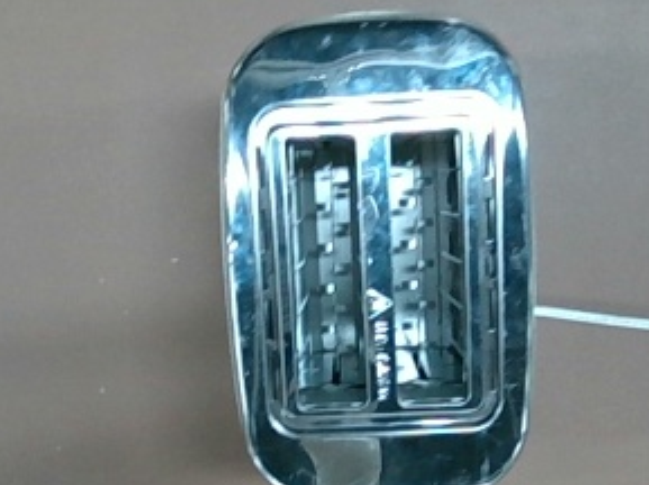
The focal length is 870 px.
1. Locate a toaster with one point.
(382, 286)
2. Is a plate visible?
No.
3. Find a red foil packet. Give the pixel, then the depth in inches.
Not in view.
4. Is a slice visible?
No.
